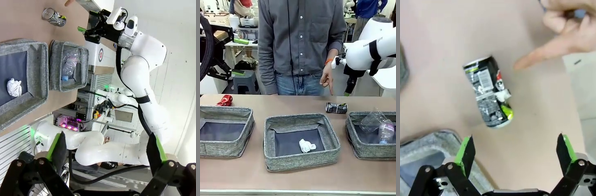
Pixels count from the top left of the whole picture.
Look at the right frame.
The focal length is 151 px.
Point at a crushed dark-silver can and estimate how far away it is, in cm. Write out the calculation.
Position in the image: (488, 98)
Opposite edges: (478, 59), (504, 125)
Apparent size = √((504 − 478)² + (125 − 59)²) = 71 px
Actual size ≈ 10.8 cm
Depth = focal length × actual size ÷ apparent size = 151 × 10.8 ÷ 71 = 23.0 cm
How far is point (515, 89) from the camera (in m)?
0.27
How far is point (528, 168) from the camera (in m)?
0.31
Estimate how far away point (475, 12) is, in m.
0.23
